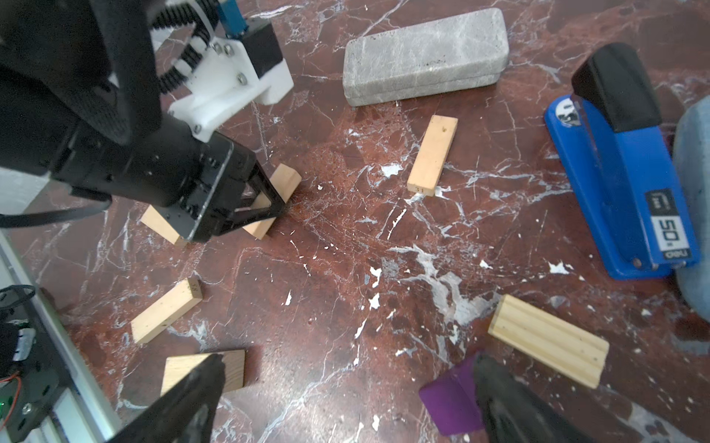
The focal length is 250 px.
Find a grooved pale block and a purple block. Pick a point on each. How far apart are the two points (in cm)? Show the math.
Grooved pale block: pixel (549, 342), depth ≈ 16.6 cm
Purple block: pixel (449, 399), depth ≈ 16.4 cm
Gap in the image plane ≈ 7.5 cm
Depth gap = 16.6 − 16.4 = 0.2 cm
Distance = √(gap in the image plane² + depth gap²) = √(7.5² + 0.2²) = 7.5 cm
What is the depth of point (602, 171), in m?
0.18
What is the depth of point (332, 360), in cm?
21.1
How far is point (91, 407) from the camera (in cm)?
25.9
